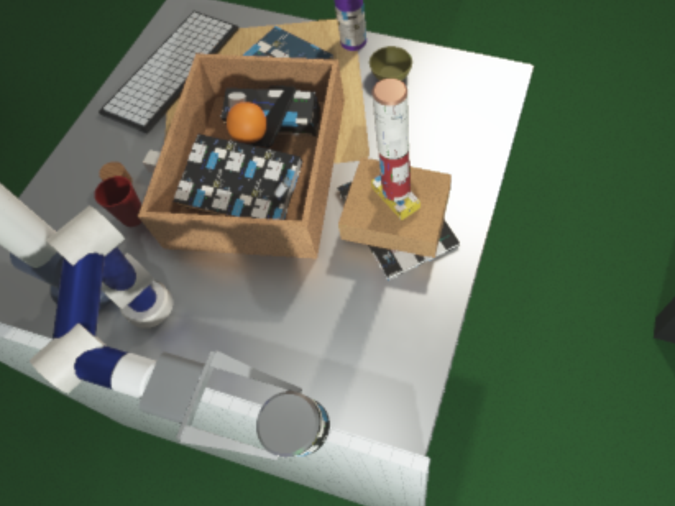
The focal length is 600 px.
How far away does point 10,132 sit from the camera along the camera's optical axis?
2.59 meters

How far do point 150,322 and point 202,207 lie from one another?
22.6 cm

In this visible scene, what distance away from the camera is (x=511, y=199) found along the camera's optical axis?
7.125ft

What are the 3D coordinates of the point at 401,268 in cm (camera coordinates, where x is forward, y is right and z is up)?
(111.3, 12.1, -2.9)

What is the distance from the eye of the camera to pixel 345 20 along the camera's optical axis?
133.2cm

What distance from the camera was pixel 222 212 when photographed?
1.14 m

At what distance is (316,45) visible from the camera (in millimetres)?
1430

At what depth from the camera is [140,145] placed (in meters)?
1.34

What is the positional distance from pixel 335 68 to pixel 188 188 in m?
0.38

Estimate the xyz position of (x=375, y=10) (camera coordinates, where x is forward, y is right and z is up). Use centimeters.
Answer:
(273.0, 17.5, 112.0)

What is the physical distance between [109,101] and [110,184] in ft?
0.96

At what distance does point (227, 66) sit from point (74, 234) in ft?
1.96

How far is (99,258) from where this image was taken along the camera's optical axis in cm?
84.8

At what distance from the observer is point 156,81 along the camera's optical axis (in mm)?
1400

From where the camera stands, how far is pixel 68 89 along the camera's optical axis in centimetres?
267.9

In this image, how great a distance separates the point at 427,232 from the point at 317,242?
0.703 ft

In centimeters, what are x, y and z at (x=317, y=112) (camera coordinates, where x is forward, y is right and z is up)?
(128.6, -4.0, 30.1)
